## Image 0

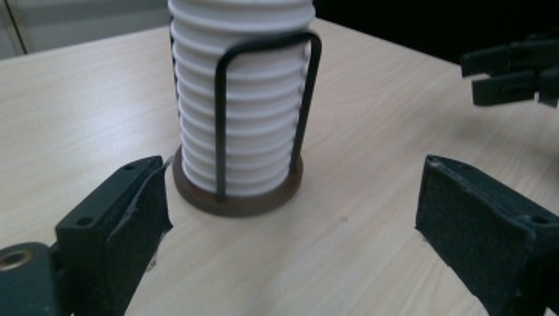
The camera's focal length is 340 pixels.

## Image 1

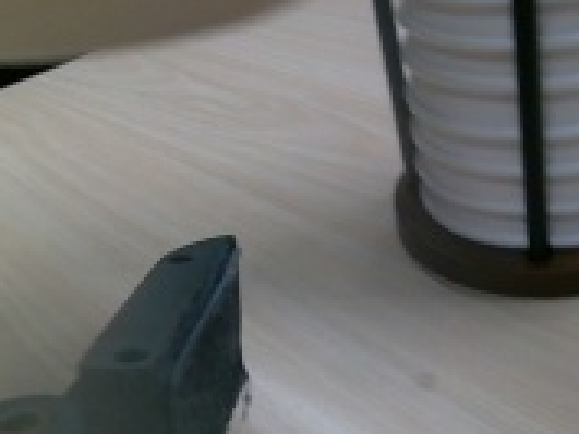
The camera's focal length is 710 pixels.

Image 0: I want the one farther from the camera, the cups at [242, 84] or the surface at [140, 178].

Probably the cups at [242, 84].

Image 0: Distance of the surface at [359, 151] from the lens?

About 323 millimeters.

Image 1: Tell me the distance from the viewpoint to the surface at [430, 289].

Depth: 235 millimeters.

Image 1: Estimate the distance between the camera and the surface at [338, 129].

About 354 millimeters.

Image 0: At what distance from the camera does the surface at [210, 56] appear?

Depth: 178 millimeters.

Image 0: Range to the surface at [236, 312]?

191 millimeters.

